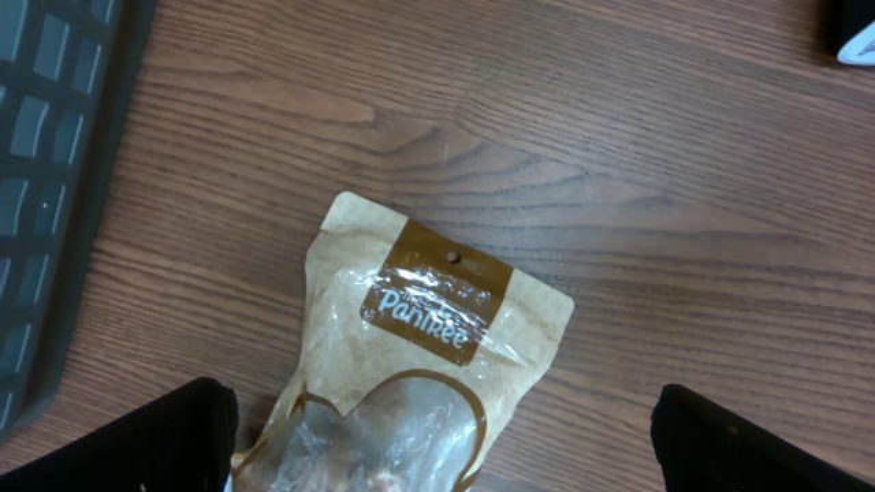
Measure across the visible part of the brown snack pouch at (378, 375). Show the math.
True size ≈ 12.6 cm
Endpoints: (304, 346), (503, 425)
Apparent size = √((503 - 304)² + (425 - 346)²) = 214 px
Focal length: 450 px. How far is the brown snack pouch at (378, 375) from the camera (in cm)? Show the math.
Depth = focal length × true size / apparent size = 450 × 12.6 / 214 = 26.5 cm
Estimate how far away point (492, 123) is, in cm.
26.6
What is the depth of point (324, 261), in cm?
24.5
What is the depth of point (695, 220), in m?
0.267
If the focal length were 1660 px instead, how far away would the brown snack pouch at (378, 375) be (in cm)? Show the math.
Depth = focal length × true size / apparent size = 1660 × 12.6 / 214 = 97.7 cm
